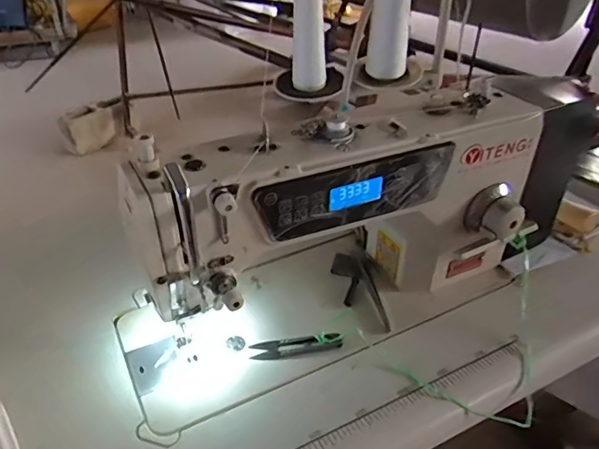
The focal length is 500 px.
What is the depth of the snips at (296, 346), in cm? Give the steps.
Endpoints: (250, 356), (343, 342)
Real size ≈ 10.0 cm
Size in pixels = √((343 - 250)² + (356 - 342)²) = 94 px
Depth = focal length × real size / size in pixels = 500 × 10.0 / 94 = 53.2 cm
